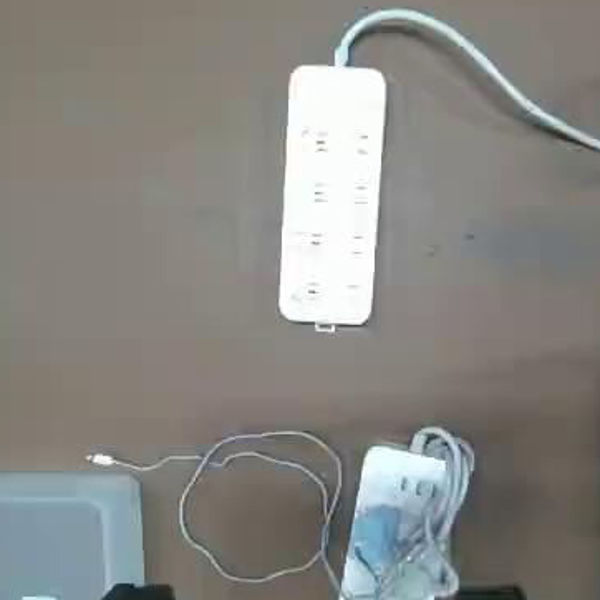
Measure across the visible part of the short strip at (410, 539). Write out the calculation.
Actual size ≈ 8.6 cm
Edge pixels: (350, 528), (448, 546)
Apparent size = √((448 - 350)² + (546 - 528)²) = 100 px
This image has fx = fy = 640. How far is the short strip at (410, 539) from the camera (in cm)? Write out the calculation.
Distance from the camera = focal length · actual size / apparent size = 640 · 8.6 / 100 = 55.0 cm
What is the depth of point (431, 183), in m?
0.562
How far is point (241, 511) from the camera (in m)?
0.615
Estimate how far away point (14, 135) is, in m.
0.562
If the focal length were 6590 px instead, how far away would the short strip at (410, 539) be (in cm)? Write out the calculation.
Distance from the camera = focal length · actual size / apparent size = 6590 · 8.6 / 100 = 566.7 cm
